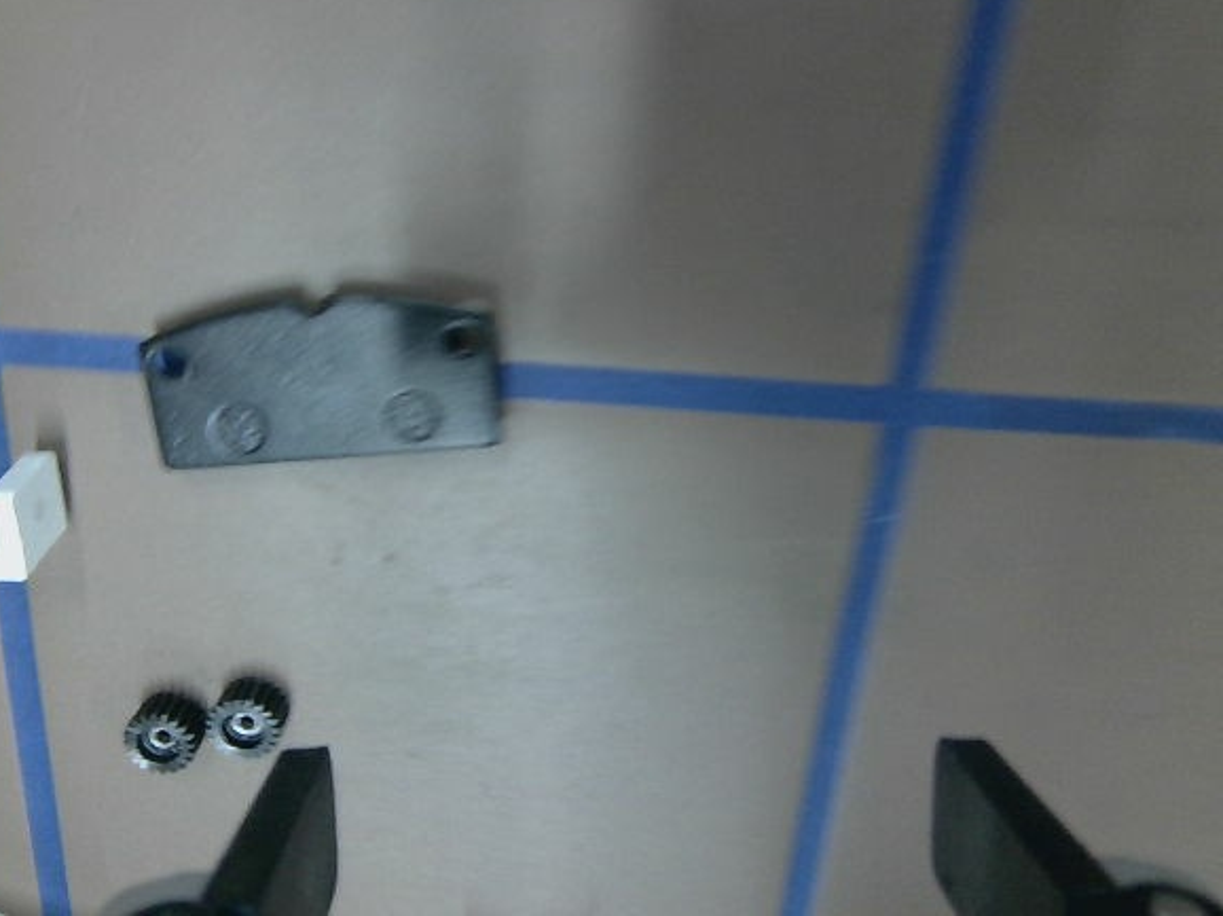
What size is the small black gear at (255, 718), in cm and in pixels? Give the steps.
Actual size ~ 2.1 cm
Edges: (214, 706), (282, 727)
Size in the image = sqrt((282 - 214)**2 + (727 - 706)**2) = 71 px
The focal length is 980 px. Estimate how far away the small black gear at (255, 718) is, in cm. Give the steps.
Distance = focal length * actual size / size in the image = 980 * 2.1 / 71 = 29.0 cm
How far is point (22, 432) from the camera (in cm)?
26.7
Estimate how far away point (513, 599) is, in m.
0.280
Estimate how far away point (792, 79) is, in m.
0.229
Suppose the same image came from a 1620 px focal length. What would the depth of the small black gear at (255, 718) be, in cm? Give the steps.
Distance = focal length * actual size / size in the image = 1620 * 2.1 / 71 = 47.9 cm
